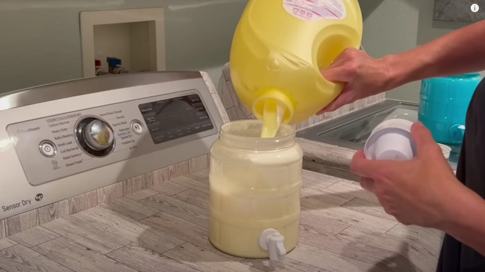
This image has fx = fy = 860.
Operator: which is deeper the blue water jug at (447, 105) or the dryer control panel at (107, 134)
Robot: the blue water jug
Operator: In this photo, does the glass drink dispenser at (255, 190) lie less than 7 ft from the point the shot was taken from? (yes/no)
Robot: yes
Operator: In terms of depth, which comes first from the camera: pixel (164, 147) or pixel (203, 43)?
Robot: pixel (164, 147)
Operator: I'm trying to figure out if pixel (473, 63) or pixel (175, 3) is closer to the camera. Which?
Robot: pixel (473, 63)
